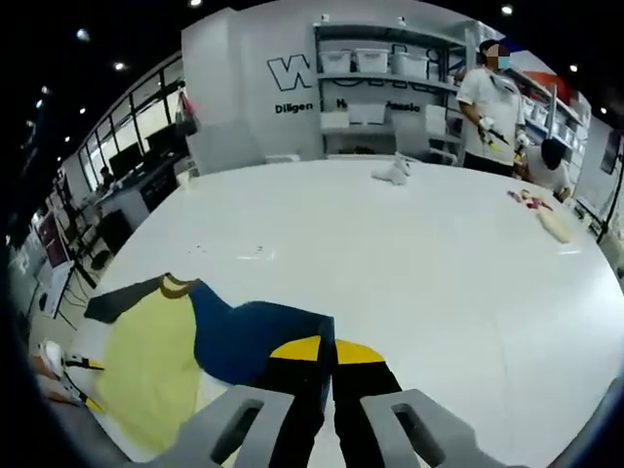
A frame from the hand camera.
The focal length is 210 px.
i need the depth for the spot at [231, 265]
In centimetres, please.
About 43.8 cm from the camera.
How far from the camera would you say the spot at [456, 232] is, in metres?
I'd say 0.464 m.
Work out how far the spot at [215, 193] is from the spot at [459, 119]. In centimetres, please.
Best guess: 262.0 cm.
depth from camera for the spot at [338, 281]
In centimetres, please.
The depth is 38.7 cm.
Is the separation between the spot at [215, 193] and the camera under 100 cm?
yes
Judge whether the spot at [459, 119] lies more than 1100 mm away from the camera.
yes
